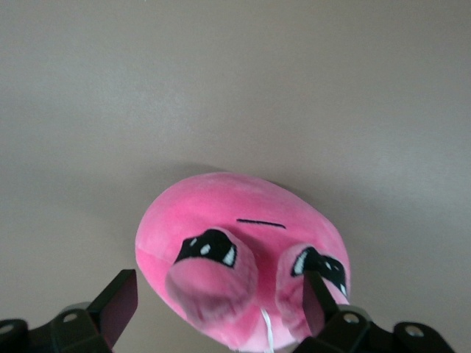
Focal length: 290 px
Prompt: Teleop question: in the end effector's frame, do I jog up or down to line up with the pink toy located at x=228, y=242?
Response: Shift up.

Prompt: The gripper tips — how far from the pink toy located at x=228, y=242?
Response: 0.026 metres in a straight line.

